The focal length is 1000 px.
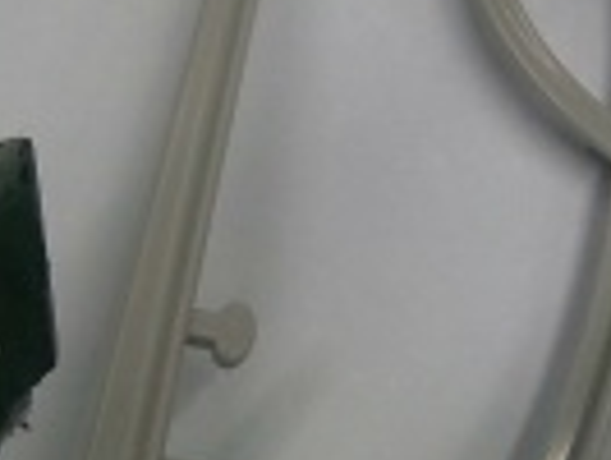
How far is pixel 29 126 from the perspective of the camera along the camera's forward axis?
0.206m

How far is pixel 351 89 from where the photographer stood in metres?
0.216

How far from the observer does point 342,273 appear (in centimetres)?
19.0

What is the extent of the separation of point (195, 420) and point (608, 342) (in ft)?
0.248

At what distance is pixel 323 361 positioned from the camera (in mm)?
180

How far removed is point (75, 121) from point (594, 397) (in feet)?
0.376

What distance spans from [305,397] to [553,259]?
0.183 ft

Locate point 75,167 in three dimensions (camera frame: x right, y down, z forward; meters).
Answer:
(-0.044, -0.013, 0.201)

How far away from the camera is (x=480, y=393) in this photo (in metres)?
0.178

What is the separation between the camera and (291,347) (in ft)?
0.596

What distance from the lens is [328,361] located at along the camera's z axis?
0.181 meters

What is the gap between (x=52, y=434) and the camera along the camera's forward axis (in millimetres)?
172

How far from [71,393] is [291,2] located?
0.102 m

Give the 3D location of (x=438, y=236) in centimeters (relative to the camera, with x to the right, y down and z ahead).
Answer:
(2.7, 0.1, 19.5)

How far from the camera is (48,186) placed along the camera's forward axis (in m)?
0.198

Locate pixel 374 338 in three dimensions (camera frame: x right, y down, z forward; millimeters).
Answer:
(13, 19, 183)

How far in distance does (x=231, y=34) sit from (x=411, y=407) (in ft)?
0.305
